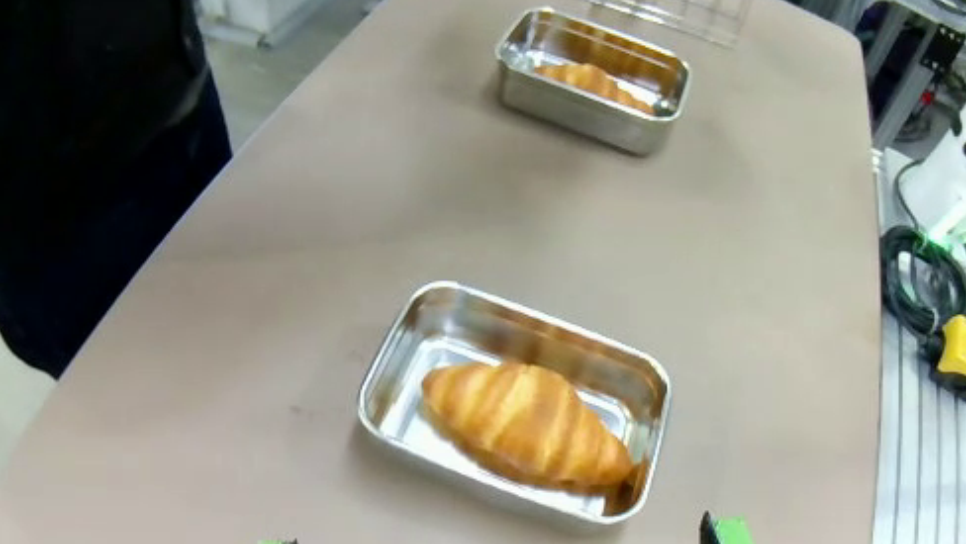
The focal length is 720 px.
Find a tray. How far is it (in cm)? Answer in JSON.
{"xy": [450, 325], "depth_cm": 50.4}
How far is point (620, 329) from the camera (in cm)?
55.4
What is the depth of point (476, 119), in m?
0.667
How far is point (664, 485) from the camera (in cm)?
48.4
